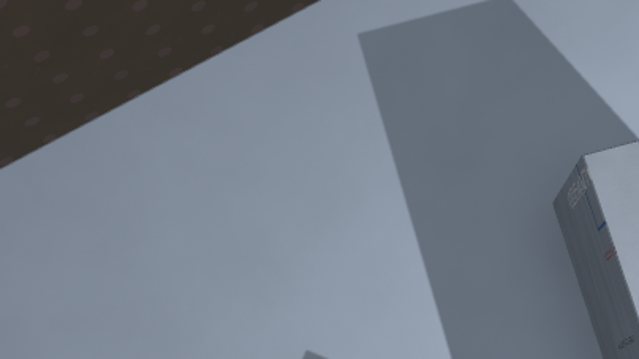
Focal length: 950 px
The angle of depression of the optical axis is 72°.
